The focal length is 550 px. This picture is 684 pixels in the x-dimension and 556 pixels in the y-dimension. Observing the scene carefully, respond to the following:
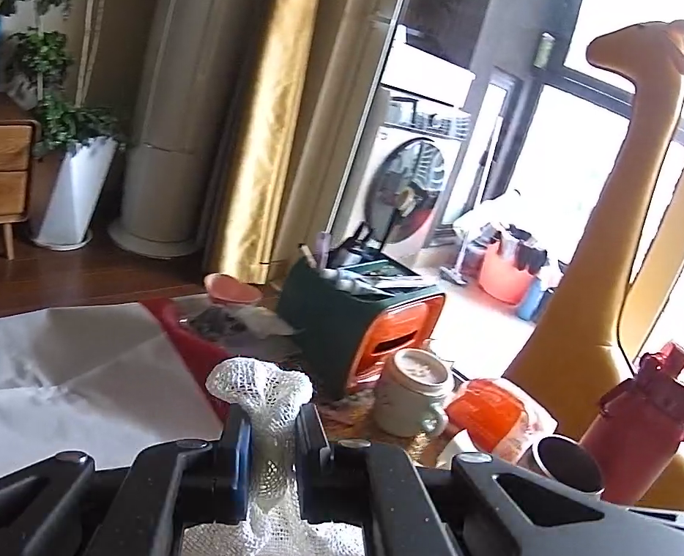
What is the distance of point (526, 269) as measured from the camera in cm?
258.4

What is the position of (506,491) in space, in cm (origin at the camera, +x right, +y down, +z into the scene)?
(2.8, 3.5, 8.3)

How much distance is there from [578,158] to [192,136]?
2.02m

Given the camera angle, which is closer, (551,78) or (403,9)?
(403,9)

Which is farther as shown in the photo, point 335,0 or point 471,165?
point 471,165

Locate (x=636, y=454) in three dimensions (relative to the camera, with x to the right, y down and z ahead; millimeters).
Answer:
(297, 170, 467)

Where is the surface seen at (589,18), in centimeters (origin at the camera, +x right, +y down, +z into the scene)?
(135.1, -135.2, 246.2)

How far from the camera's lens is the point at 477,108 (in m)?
2.46

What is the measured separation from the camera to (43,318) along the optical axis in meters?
0.58

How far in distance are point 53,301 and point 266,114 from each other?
2.776ft

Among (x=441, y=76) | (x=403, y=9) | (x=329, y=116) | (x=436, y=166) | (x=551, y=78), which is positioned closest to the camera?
(x=403, y=9)

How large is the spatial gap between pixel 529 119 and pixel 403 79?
4.057 ft

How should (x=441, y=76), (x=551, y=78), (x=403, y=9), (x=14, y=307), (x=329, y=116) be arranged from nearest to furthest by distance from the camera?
1. (x=14, y=307)
2. (x=403, y=9)
3. (x=329, y=116)
4. (x=441, y=76)
5. (x=551, y=78)

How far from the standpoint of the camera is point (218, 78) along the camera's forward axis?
161.2cm

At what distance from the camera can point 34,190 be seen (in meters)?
1.48

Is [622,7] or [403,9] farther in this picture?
[622,7]

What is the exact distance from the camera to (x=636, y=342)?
44.67 inches

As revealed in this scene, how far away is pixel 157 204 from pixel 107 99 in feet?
1.31

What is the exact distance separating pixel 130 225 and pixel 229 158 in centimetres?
45.4

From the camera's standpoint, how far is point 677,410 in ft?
1.45

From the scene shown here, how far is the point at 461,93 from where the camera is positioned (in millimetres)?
2237

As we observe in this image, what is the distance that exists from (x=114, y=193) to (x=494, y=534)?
79.12 inches

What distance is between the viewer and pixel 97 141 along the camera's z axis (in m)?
1.53
